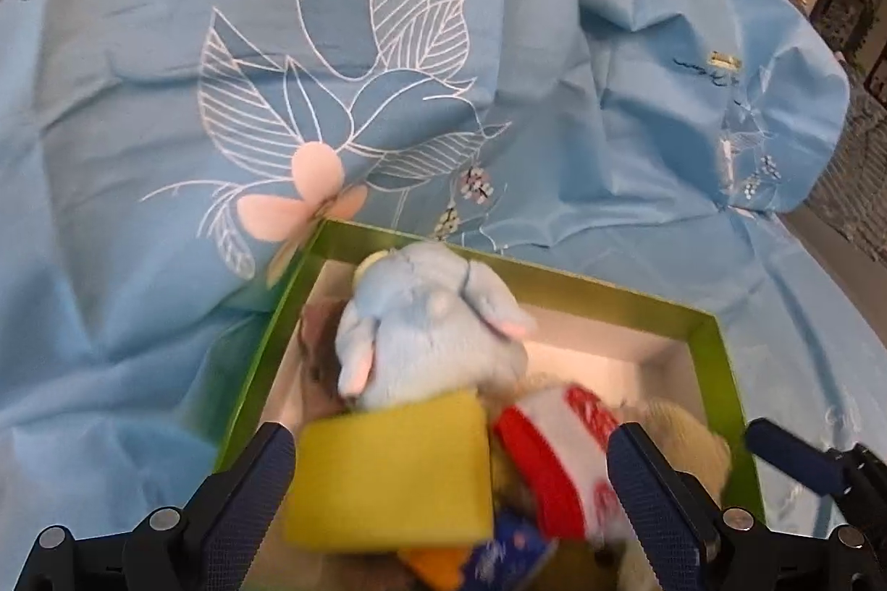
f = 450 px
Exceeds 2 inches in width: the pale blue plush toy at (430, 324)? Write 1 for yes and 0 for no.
1

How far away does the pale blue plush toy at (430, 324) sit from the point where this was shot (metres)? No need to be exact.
approximately 0.19 metres

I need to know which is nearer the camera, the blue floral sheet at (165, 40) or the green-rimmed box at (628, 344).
the blue floral sheet

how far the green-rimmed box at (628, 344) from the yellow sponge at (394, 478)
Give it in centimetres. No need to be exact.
approximately 21 centimetres

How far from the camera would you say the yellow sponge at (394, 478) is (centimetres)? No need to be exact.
approximately 17 centimetres

